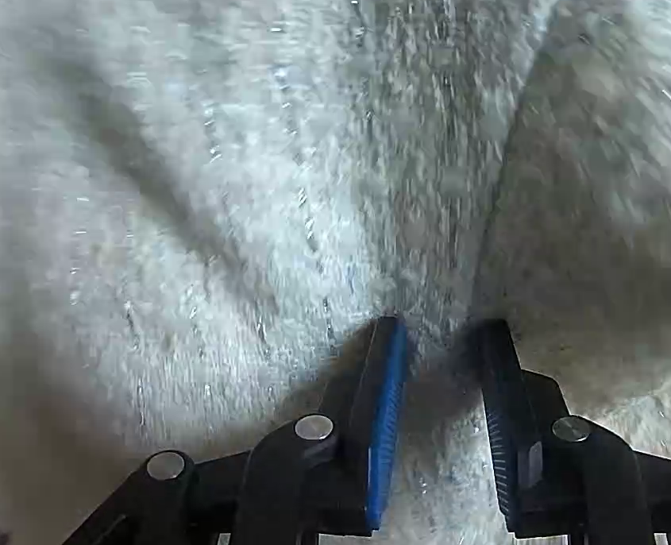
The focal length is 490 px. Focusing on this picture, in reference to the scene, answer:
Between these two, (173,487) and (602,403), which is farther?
(602,403)

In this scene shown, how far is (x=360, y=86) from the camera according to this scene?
0.10 metres

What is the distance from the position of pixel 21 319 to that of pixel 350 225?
0.10 metres

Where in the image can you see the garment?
(207, 116)

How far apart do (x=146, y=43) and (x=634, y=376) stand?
145 mm

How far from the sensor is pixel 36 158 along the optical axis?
0.373ft

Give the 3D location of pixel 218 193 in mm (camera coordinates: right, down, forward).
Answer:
(-27, -17, 109)

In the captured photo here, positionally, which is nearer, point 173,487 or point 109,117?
point 173,487

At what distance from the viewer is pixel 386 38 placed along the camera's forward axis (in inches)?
3.99

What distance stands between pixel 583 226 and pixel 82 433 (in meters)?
0.14

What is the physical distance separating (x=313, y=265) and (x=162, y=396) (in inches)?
2.03

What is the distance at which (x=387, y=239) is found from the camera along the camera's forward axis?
0.357ft

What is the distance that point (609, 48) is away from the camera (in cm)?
9.1

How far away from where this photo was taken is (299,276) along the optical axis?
111mm

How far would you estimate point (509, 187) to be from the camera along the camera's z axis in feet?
0.34

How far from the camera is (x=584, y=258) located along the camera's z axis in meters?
0.10

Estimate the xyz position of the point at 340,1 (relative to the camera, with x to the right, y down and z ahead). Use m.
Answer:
(-0.001, -0.062, 0.101)

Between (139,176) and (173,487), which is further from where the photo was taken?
(139,176)
